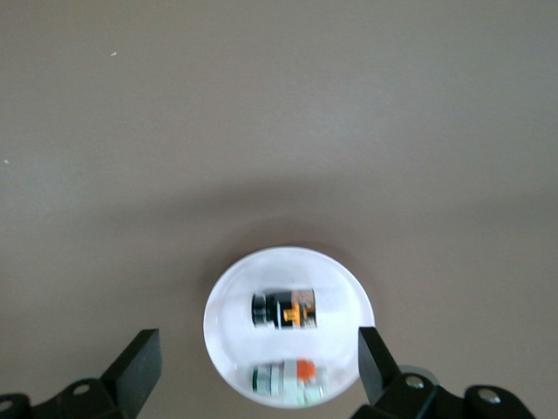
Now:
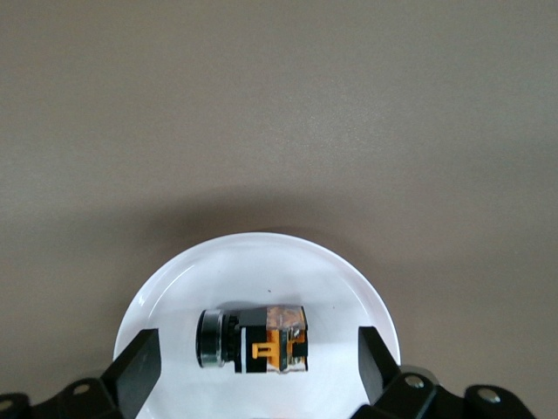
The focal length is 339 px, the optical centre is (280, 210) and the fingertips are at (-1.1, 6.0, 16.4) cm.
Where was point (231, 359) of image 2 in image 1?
[272, 320]
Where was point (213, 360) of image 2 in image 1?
[261, 322]
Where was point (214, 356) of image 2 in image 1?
[262, 320]
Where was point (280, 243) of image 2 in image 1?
[298, 253]
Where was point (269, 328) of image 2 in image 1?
[293, 303]
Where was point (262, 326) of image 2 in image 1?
[289, 302]
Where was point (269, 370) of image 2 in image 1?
[294, 328]
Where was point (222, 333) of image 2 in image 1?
[266, 306]
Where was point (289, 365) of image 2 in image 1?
[306, 324]
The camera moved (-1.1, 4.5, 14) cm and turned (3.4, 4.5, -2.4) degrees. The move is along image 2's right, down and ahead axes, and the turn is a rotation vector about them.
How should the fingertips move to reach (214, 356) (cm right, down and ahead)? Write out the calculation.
Same point in image 1: (262, 320)
Lens distortion: small, but the point shifts too little to triangulate reliably
Depth by eye ~ 20.1 cm
Right of the camera = (x - centre x) * depth / focal length = (214 - 280) * 20.1 / 339 = -3.9 cm
Down from the camera = (y - centre y) * depth / focal length = (356 - 210) * 20.1 / 339 = 8.7 cm
From the fingertips = (right, down, depth) - fingertips = (-3.9, 8.7, 20.1) - (-1.1, 6.0, 16.4) = (-2.8, 2.7, 3.7) cm
Between the fingers? no
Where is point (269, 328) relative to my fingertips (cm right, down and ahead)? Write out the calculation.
Same point in image 1: (293, 303)
Lens distortion: small
With the camera's turn undone = (293, 303) rotated by (-3.4, -4.5, 2.4) degrees = (262, 325)
Disparity in x = 262 - 269 = -7 px, too small to triangulate
Depth by eye ~ 20.2 cm
Right of the camera = (x - centre x) * depth / focal length = (269 - 280) * 20.2 / 339 = -0.7 cm
Down from the camera = (y - centre y) * depth / focal length = (328 - 210) * 20.2 / 339 = 7.0 cm
From the fingertips = (right, down, depth) - fingertips = (-0.7, 7.0, 20.2) - (-1.1, 6.0, 16.4) = (0.4, 1.0, 3.8) cm
Between the fingers? no
